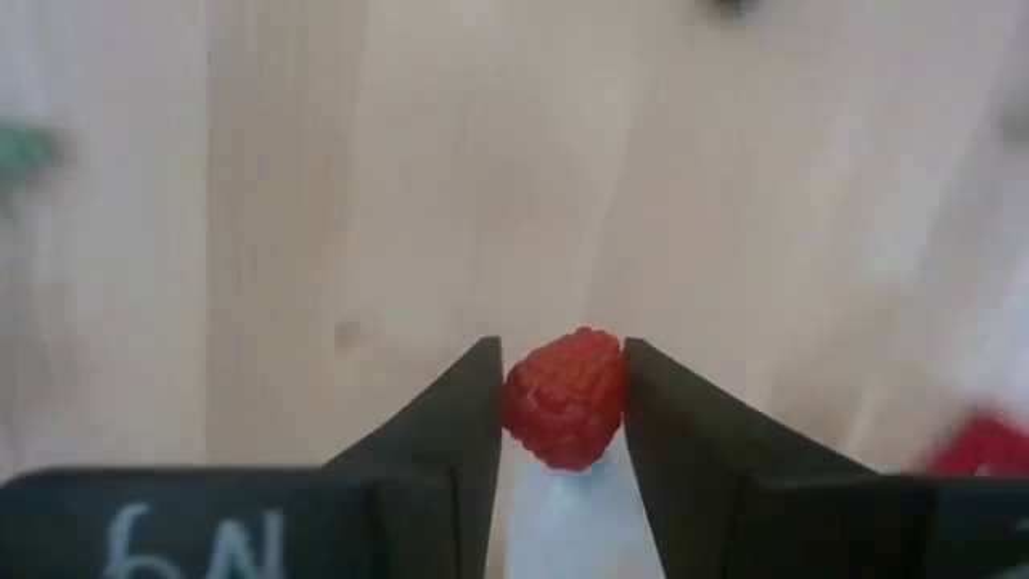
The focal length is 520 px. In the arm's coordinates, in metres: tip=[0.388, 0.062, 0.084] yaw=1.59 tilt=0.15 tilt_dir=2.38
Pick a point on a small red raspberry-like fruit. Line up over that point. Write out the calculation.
Small red raspberry-like fruit: at (563, 394)
Where the gripper would land: (564, 375)
Offset right in the image ≈ -0.004 m
Offset up in the image ≈ 0.004 m
Image right, in the arm's axes = (cos(yaw), sin(yaw)) = (cos(1.59), sin(1.59)) = (-0.019, 1.000)
Image up, in the arm's axes = (-sin(yaw), cos(yaw)) = (-1.000, -0.019)
Move = offset right × image right + offset up × image up = -0.004 × (-0.019, 1.000) + 0.004 × (-1.000, -0.019) = (-0.004, -0.004) m
New position = tip + move = (0.388, 0.062) + (-0.004, -0.004) = (0.384, 0.058) m
Length of the move = √((-0.004)² + (-0.004)²) = 0.006 m
Lined up before moving (within 0.02 m)? 0.006 < 0.02, so yes
